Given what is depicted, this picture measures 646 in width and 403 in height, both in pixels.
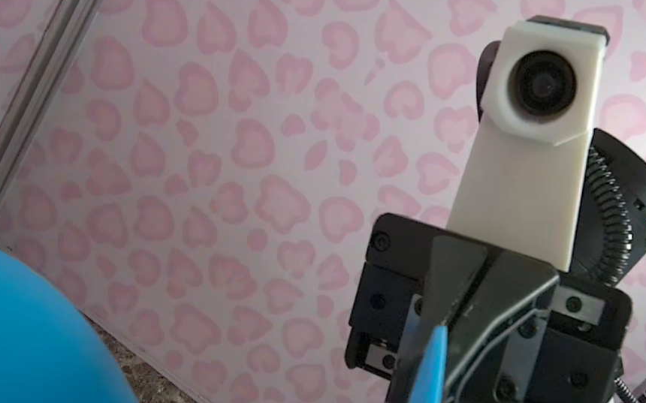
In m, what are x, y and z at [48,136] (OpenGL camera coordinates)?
(-0.420, 0.088, -0.865)

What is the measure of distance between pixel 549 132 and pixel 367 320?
100 mm

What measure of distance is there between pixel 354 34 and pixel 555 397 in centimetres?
64.7

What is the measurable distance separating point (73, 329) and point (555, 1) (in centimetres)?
74.4

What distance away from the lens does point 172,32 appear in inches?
31.43

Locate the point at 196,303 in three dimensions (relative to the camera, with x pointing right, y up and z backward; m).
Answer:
(-0.210, -0.167, -0.878)

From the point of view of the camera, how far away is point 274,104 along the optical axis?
2.598ft

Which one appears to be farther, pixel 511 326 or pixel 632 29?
pixel 632 29

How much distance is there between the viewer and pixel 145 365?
81.3 cm

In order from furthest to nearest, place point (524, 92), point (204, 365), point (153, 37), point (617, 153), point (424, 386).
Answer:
point (204, 365) → point (153, 37) → point (617, 153) → point (524, 92) → point (424, 386)

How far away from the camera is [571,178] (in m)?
0.167

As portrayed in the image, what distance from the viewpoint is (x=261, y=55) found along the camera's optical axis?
30.78 inches

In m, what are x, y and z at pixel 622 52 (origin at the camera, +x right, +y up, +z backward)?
(0.421, 0.193, -0.685)

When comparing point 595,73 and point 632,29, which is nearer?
point 595,73

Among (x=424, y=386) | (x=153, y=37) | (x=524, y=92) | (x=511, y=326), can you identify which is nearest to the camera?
(x=424, y=386)

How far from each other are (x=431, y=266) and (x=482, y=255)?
1.9 centimetres

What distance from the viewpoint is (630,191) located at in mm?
227

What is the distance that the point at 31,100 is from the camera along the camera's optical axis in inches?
32.60

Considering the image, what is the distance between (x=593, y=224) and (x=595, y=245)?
1.0 centimetres

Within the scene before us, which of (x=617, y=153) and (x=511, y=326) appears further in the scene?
(x=617, y=153)

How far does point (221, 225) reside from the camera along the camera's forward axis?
0.844m

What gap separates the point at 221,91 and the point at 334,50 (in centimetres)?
17.9

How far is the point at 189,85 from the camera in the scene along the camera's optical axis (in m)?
0.810
